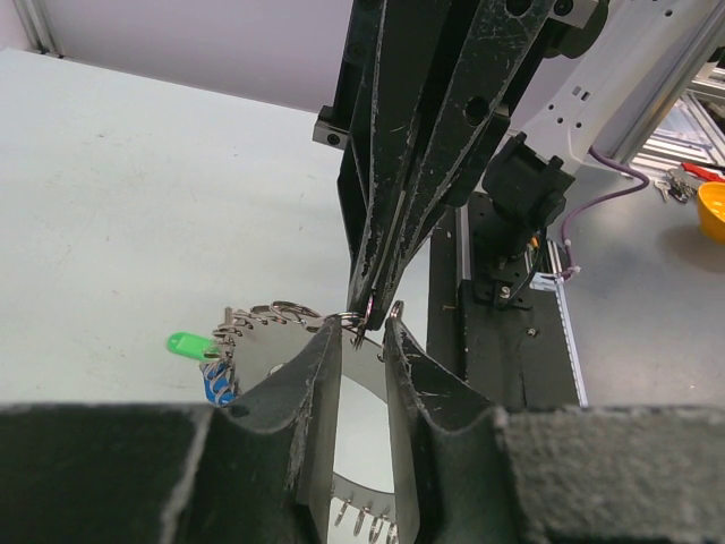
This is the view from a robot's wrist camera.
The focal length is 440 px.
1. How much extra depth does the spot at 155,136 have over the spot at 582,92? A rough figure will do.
approximately 0.19 meters
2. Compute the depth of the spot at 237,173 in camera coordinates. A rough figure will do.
approximately 0.59 meters
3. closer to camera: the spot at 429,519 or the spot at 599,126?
the spot at 429,519
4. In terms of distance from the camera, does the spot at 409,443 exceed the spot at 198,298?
no
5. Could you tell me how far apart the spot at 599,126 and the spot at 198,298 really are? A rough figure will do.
approximately 0.43 meters
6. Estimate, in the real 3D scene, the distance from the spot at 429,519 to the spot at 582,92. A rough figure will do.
approximately 0.46 meters
